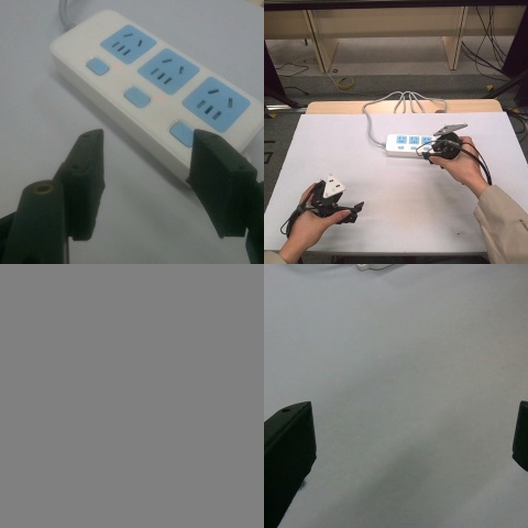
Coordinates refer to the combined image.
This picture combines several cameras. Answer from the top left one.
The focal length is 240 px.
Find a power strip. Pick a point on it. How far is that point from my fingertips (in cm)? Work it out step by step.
Where the fingertips would meet: pixel (145, 145), depth ≈ 11.2 cm
Power strip: pixel (158, 99), depth ≈ 16.5 cm
Forward = object depth − fingertip depth = 16.5 − 11.2 = 5.3 cm
Right of the fingertips ≈ 1.3 cm
Down from the fingertips ≈ -2.9 cm
Straight-line distance = √(forward² + right² + down²) = √(5.3² + 1.3² + (-2.9)²) = 6.2 cm
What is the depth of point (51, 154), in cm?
18.2
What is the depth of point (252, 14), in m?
0.247
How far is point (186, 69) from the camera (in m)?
0.175
